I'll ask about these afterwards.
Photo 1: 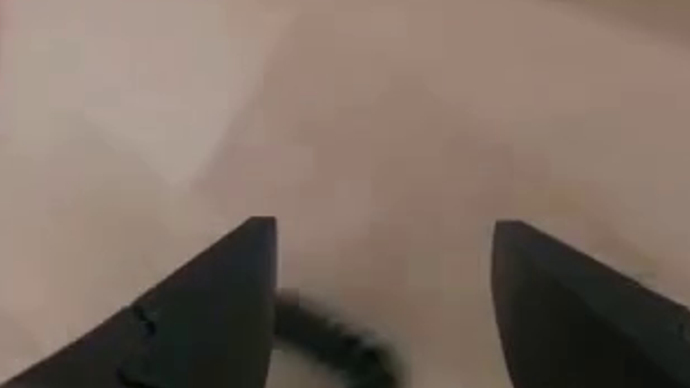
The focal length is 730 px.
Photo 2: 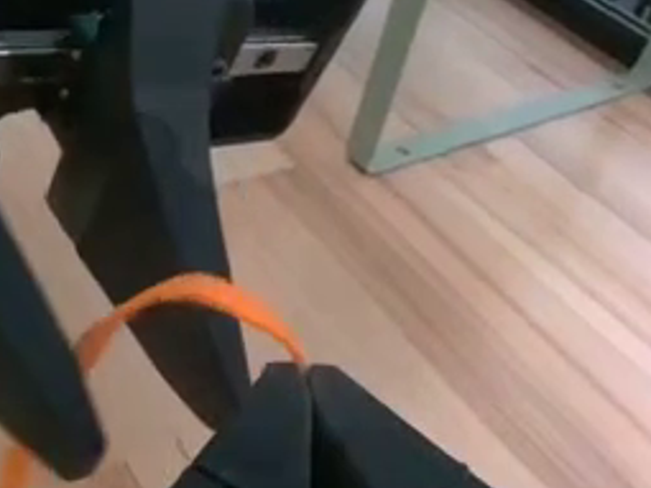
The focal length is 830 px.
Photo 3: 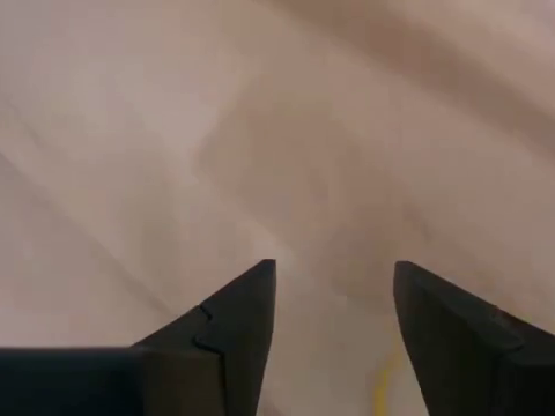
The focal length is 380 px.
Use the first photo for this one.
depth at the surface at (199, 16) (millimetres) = 158
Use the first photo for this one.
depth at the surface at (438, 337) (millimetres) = 144
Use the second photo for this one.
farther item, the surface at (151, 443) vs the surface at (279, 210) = surface at (279, 210)
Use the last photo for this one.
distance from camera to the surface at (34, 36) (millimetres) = 166
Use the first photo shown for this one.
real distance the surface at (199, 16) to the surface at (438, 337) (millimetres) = 85
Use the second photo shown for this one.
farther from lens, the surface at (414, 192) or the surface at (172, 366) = surface at (414, 192)
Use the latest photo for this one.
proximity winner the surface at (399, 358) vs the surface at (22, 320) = surface at (399, 358)
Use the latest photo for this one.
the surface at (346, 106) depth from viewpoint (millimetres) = 134
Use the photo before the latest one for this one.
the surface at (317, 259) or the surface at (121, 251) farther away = surface at (317, 259)
